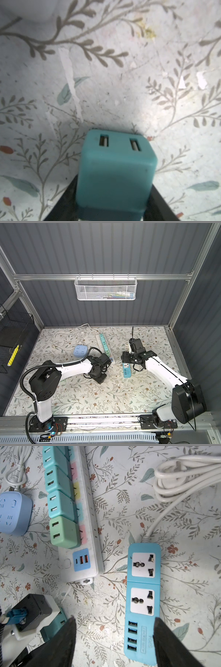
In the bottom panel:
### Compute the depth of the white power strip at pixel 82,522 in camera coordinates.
9.0 inches

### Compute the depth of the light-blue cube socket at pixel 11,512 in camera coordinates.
12.0 inches

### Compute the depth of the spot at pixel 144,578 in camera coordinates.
7.2 inches

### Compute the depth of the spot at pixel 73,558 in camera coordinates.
9.1 inches

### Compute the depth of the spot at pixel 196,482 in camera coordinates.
6.7 inches

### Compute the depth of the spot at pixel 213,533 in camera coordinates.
7.1 inches

